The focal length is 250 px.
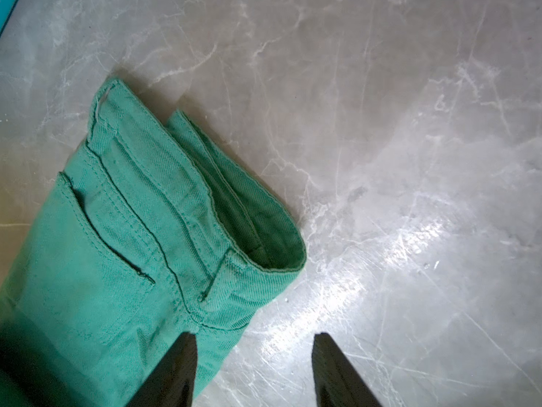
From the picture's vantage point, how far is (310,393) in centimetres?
21.3

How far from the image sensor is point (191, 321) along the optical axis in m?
0.180

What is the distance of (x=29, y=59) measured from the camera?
0.195m

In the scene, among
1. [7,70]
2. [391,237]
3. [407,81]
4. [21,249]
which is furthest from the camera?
[21,249]

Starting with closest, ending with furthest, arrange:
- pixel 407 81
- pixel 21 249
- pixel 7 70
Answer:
pixel 407 81 → pixel 7 70 → pixel 21 249

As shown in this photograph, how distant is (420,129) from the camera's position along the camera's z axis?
156mm

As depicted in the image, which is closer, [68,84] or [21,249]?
[68,84]

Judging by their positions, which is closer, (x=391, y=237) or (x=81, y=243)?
(x=391, y=237)

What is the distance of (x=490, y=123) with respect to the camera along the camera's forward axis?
5.91 inches

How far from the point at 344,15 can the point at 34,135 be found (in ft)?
0.905

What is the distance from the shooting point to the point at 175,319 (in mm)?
188

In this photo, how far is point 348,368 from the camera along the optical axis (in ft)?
0.248

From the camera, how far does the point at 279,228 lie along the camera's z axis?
0.591 feet

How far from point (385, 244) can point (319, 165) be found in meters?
0.066

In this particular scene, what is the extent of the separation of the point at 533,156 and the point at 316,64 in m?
0.128

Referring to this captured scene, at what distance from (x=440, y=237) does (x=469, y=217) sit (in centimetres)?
1.8

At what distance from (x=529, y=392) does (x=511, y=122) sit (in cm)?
16.5

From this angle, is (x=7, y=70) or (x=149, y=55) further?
(x=7, y=70)

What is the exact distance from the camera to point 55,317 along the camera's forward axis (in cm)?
23.0

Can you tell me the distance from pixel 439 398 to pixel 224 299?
0.174 meters

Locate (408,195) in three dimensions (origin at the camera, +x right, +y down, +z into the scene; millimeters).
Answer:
(85, -4, 166)

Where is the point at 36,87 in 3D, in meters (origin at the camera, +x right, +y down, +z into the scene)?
(-0.210, -0.097, 0.199)

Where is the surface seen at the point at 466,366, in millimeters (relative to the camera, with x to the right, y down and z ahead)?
(133, 105, 184)
